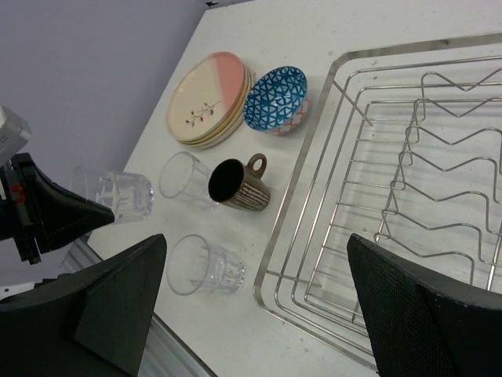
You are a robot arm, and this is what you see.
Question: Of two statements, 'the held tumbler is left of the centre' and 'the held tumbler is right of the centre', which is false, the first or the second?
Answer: the second

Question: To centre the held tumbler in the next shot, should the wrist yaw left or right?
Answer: left

